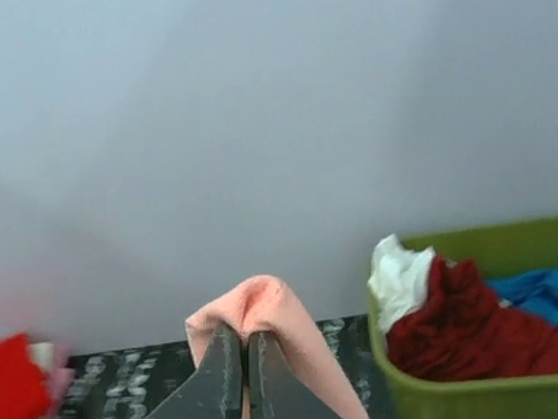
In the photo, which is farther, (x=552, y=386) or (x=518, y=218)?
(x=518, y=218)

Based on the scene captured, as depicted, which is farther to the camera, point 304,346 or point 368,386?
point 368,386

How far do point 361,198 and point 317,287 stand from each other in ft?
0.610

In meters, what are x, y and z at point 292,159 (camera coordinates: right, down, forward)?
(0.018, -0.067, 0.787)

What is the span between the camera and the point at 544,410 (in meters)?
0.642

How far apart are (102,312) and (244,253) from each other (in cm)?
29.8

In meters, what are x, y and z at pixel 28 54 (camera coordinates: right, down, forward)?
(-0.311, -0.191, 0.709)

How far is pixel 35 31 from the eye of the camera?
692 millimetres

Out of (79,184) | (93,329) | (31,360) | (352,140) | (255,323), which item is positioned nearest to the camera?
(255,323)

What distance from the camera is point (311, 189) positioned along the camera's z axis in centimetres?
81.6

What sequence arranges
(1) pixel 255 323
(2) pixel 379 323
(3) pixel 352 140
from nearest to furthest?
(1) pixel 255 323, (2) pixel 379 323, (3) pixel 352 140

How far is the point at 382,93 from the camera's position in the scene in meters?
0.728

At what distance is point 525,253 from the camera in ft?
2.715

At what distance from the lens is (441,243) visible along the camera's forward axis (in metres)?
0.830

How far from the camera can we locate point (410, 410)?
66.2cm

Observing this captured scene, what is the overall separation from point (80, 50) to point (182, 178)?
8.37 inches

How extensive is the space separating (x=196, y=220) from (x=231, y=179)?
0.306 ft

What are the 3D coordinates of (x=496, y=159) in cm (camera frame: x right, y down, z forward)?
(28.8, -6.5, 77.7)

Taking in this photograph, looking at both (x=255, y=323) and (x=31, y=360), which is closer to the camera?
(x=255, y=323)

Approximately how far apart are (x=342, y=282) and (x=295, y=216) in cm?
15.4

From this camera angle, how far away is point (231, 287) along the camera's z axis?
36.86 inches

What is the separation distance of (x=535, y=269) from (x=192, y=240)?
51.0 centimetres

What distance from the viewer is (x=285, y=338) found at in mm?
135
